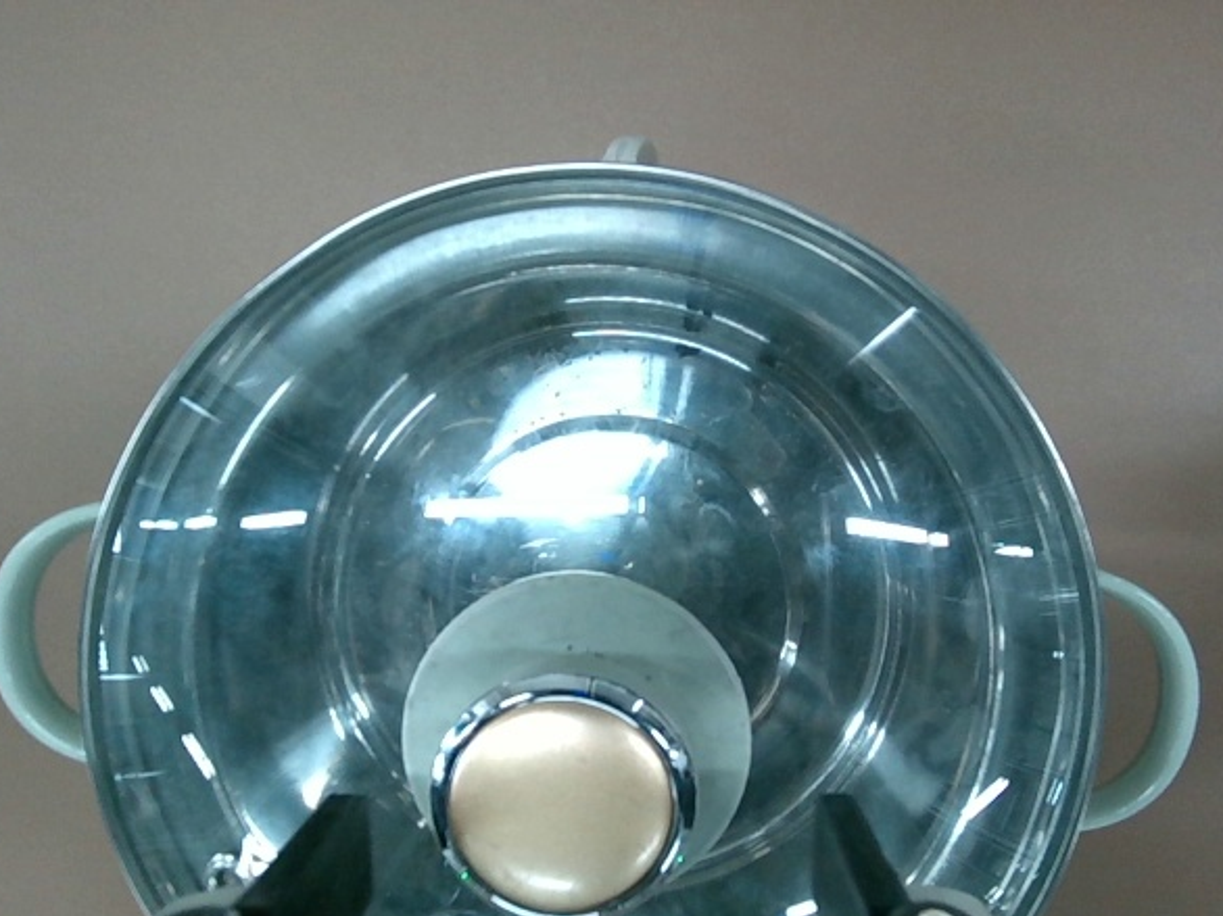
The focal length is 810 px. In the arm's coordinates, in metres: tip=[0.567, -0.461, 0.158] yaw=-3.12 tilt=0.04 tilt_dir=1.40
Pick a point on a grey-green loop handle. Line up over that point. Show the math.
Grey-green loop handle: pixel (1159, 762)
Spot straight below the gripper: (592, 815)
Error right in the image ≈ 0.152 m
Error up in the image ≈ -0.016 m (measured in the arm's xy plane; from this camera angle, the point appears above the landing spot)
Image right, in the arm's axes = (cos(yaw), sin(yaw)) = (cos(-3.12), sin(-3.12)) = (-1.000, -0.022)
Image up, in the arm's axes = (-sin(yaw), cos(yaw)) = (0.022, -1.000)
Move = error right · image right + error up · image up = 0.152 · (-1.000, -0.022) + (-0.016) · (0.022, -1.000) = (-0.152, 0.013) m
Goal = tip + move = (0.567, -0.461) + (-0.152, 0.013) = (0.415, -0.448) m
Length of the move = √((-0.152)² + 0.013²) = 0.153 m
Lined up to begin with (within 0.02 m)? 0.153 ≥ 0.02, so no
